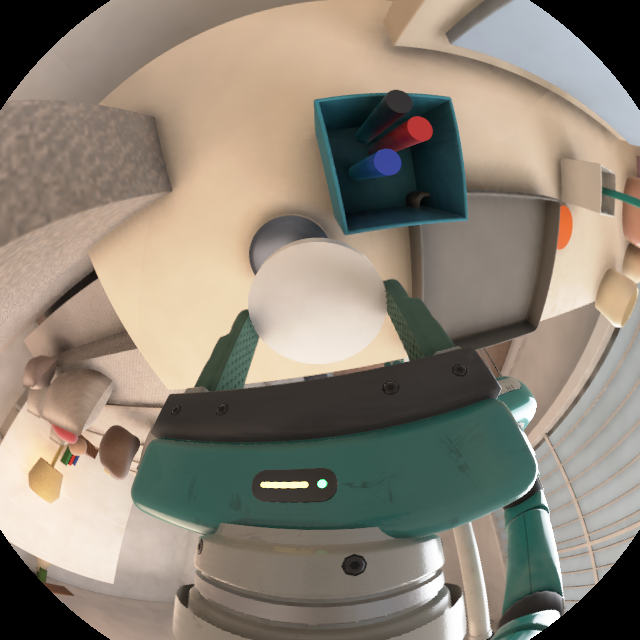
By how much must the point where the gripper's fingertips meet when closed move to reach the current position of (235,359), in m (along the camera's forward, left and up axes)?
(-0.037, 0.044, -0.030)

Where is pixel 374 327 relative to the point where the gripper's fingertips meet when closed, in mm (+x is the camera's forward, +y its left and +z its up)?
(-3, -37, -14)

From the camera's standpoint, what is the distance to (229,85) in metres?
0.14

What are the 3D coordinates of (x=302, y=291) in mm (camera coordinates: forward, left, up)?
(135, 10, 17)

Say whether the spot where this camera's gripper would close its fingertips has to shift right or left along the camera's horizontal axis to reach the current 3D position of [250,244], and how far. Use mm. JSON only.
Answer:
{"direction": "left", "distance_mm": 72}

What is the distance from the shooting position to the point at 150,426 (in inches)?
23.43

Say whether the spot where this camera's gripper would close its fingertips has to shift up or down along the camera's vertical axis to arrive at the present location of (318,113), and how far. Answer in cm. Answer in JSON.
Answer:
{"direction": "up", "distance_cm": 11.7}

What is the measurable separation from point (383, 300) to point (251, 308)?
0.08m

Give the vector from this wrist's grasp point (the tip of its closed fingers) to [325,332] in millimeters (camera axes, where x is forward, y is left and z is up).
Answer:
(-1, -5, -17)

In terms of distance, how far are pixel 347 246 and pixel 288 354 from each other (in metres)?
0.08

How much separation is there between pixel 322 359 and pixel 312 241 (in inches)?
3.29

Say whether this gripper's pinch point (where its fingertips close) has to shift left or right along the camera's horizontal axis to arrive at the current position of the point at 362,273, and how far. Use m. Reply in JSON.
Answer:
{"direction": "right", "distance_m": 0.026}

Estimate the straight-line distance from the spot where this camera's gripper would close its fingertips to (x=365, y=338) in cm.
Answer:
3.8

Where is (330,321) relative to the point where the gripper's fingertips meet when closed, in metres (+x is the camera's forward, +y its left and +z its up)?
(-0.006, -0.008, -0.010)

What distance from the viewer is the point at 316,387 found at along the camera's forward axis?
6.4 centimetres

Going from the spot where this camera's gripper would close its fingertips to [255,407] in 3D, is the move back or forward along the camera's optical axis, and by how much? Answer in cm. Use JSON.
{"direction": "back", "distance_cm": 9.0}

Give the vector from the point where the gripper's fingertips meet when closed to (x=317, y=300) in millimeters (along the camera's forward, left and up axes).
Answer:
(-14, 0, 3)

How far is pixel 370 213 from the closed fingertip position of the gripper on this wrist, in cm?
11.0

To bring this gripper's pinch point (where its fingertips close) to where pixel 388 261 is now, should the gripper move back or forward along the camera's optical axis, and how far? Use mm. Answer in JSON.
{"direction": "forward", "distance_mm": 104}

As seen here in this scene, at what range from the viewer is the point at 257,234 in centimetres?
21.9
